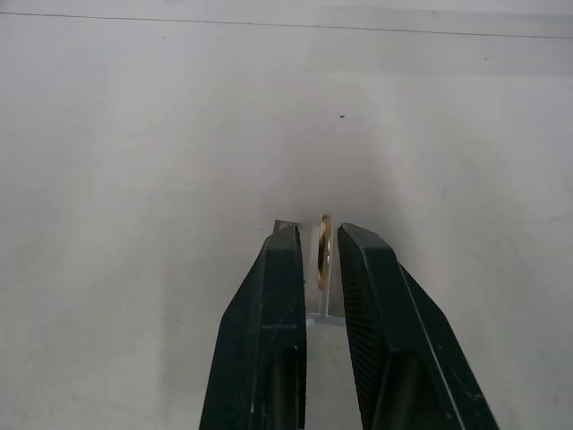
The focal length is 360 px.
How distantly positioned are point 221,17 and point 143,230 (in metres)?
0.145

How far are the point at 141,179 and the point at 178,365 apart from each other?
0.248 feet

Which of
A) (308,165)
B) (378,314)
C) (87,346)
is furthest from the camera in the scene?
(308,165)

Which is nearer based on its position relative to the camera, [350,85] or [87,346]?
[87,346]

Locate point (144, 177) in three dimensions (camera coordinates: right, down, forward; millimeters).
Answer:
(-59, -16, 146)

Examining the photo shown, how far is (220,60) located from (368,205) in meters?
0.113

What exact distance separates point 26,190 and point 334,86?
0.147 meters

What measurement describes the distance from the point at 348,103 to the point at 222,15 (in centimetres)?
9.9

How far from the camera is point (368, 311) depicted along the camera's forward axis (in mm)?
66

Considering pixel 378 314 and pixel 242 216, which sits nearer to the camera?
pixel 378 314

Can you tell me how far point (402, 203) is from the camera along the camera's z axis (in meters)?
0.148

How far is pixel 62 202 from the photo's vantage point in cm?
13.8

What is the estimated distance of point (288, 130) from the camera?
0.164 metres

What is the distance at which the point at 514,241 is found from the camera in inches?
5.62

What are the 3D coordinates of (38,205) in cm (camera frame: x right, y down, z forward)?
(-9.7, -0.4, 13.7)

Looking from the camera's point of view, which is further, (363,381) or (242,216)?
(242,216)

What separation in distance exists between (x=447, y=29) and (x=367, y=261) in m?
0.210

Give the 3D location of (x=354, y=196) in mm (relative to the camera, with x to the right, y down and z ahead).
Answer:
(28, -8, 147)

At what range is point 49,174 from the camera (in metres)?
0.145

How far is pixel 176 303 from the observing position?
12.0 cm

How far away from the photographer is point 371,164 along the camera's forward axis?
0.157m

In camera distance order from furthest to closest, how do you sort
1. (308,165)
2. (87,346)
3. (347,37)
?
(347,37), (308,165), (87,346)

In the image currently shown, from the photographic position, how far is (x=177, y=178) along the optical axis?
146mm
